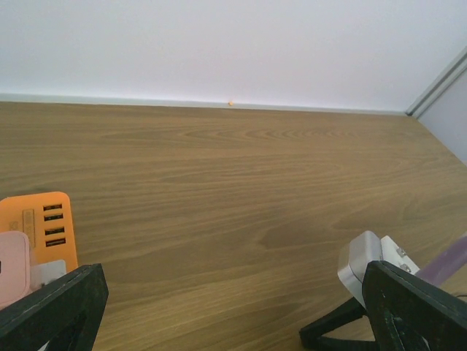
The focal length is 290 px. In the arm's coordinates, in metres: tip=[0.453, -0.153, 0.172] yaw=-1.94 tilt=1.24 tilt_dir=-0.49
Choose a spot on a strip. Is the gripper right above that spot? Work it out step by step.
Strip: pixel (36, 220)
Going straight down, the gripper lands: below the image
Error right in the image ≈ -0.112 m
Error up in the image ≈ 0.084 m
Image right, in the arm's axes = (cos(yaw), sin(yaw)) = (cos(-1.94), sin(-1.94)) = (-0.361, -0.933)
Image up, in the arm's axes = (-sin(yaw), cos(yaw)) = (0.933, -0.361)
Move = error right · image right + error up · image up = -0.112 · (-0.361, -0.933) + 0.084 · (0.933, -0.361) = (0.119, 0.074) m
New position = tip + move = (0.453, -0.153) + (0.119, 0.074) = (0.572, -0.079) m
Length of the move = √(0.119² + 0.074²) = 0.140 m
Lined up (within 0.02 m)? 0.140 ≥ 0.02, so no
